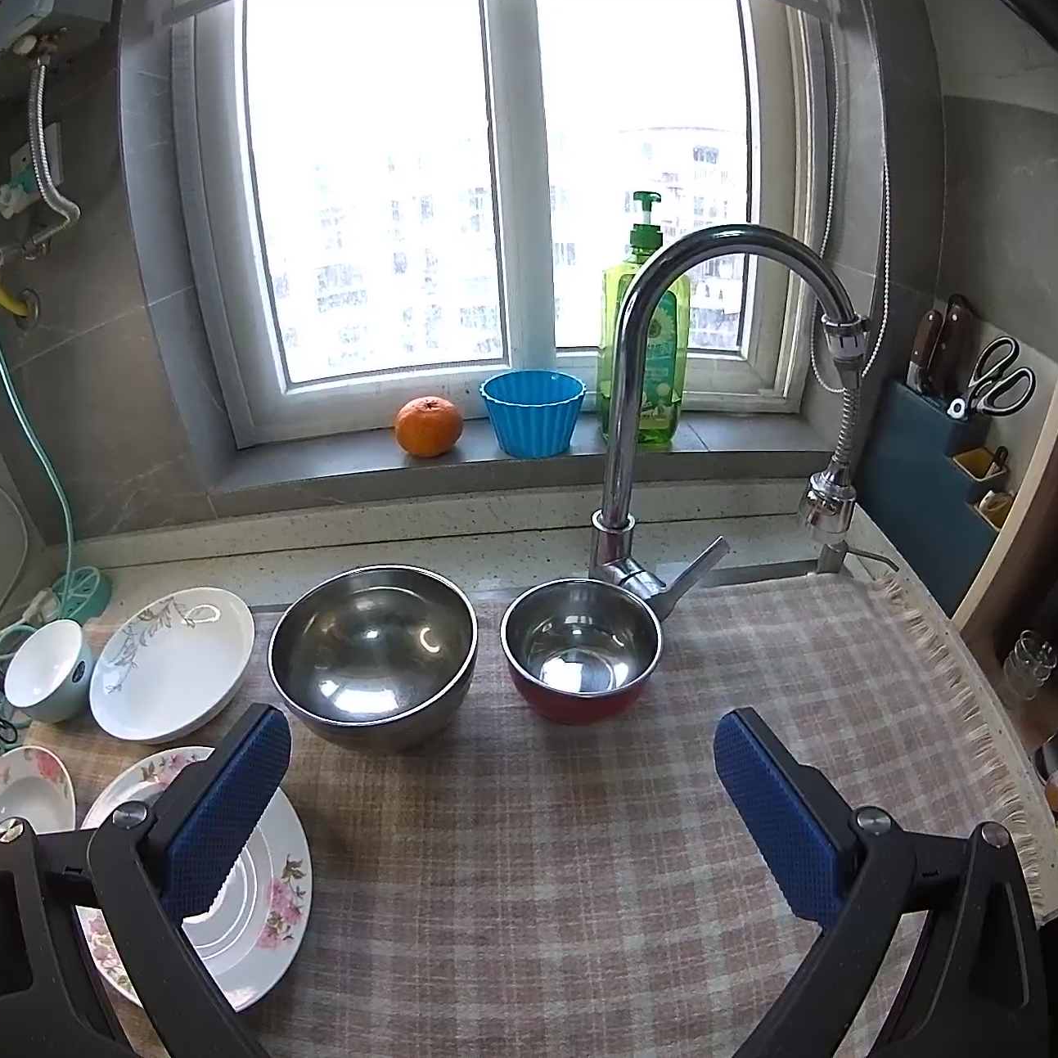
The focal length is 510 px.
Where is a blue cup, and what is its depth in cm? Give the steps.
Location: (533, 411)
Endpoints: (487, 414), (579, 414)
Span in the image = 579 - 487 = 92 px
True span ≈ 9.6 cm
Depth = focal length · true span / span in the image = 510 · 9.6 / 92 = 53.2 cm
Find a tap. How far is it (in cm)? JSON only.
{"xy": [628, 403], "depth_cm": 33.6}
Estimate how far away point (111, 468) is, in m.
0.494
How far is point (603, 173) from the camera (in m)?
0.466
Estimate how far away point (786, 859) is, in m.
0.071
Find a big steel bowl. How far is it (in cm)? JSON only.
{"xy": [374, 649], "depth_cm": 36.8}
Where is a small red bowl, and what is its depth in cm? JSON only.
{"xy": [583, 649], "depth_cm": 37.9}
